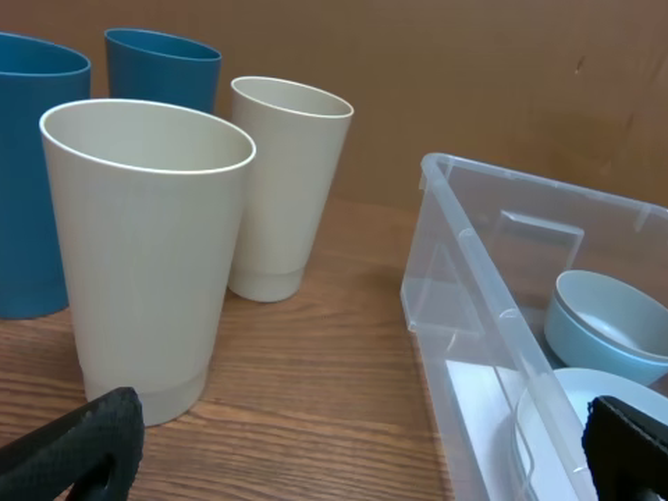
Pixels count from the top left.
Going by the picture, should the container seen at x=515, y=227 be shifted left or right to make it more off-centre?
right
Does a leftward nudge carry the white plate seen at x=586, y=383 away from the centre or toward the centre of the image?
toward the centre
